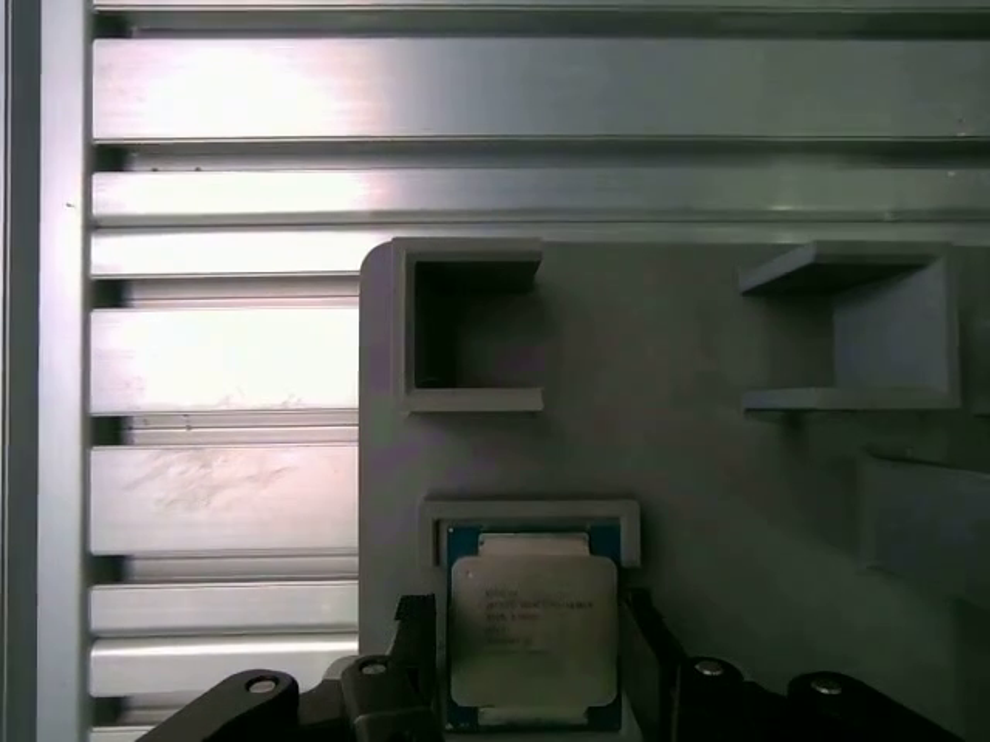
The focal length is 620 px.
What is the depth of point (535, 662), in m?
0.154
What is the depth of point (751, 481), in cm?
17.3
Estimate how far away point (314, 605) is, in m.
0.176
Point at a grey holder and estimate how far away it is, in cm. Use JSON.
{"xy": [891, 292], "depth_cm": 15.0}
